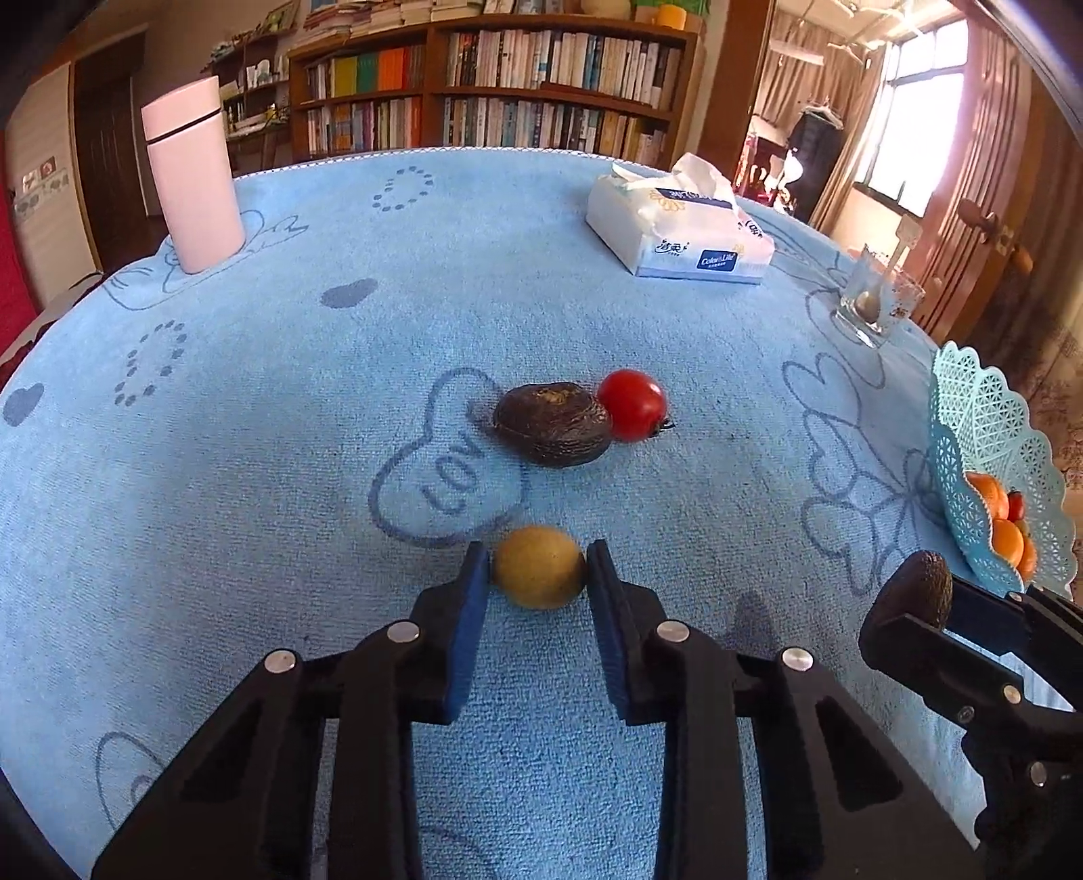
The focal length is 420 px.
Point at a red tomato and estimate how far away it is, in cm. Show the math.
Position in the image: (631, 405)
Edges: (619, 369), (648, 436)
Apparent size = √((648 − 619)² + (436 − 369)²) = 73 px
Actual size ≈ 2.9 cm
Distance = focal length × actual size / apparent size = 420 × 2.9 / 73 = 16.7 cm
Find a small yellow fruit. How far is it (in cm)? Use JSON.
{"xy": [539, 567], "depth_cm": 11.1}
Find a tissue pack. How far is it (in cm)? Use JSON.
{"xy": [677, 231], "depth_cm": 23.1}
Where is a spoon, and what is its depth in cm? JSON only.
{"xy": [874, 305], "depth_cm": 25.1}
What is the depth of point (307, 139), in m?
1.267
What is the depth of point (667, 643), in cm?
7.3
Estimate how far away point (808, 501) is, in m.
0.159
